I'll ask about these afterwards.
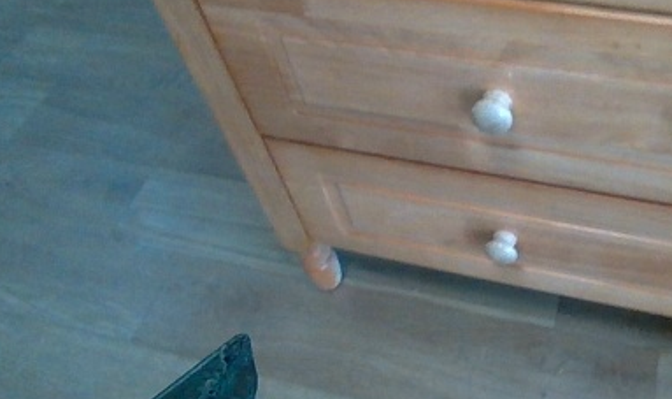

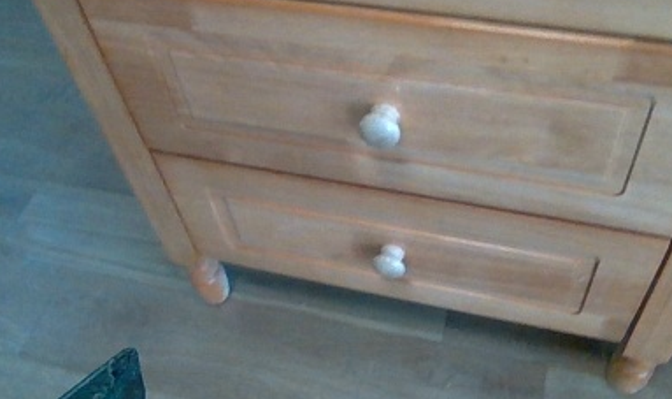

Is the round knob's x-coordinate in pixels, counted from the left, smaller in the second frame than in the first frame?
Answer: yes
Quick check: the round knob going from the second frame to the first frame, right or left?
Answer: right
